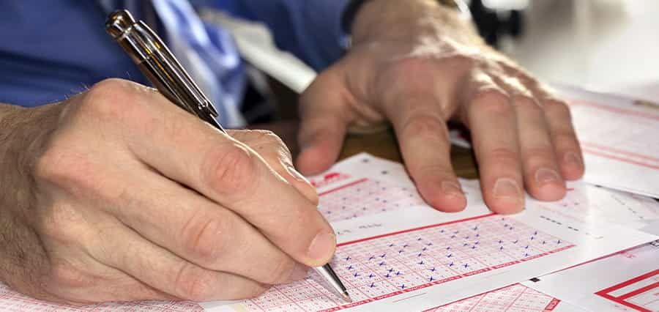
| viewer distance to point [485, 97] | 56 centimetres |
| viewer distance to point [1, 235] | 45 centimetres |
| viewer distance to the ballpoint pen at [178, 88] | 42 centimetres |
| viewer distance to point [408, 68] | 60 centimetres |
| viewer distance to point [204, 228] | 41 centimetres |
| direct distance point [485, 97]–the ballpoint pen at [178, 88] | 19 centimetres |
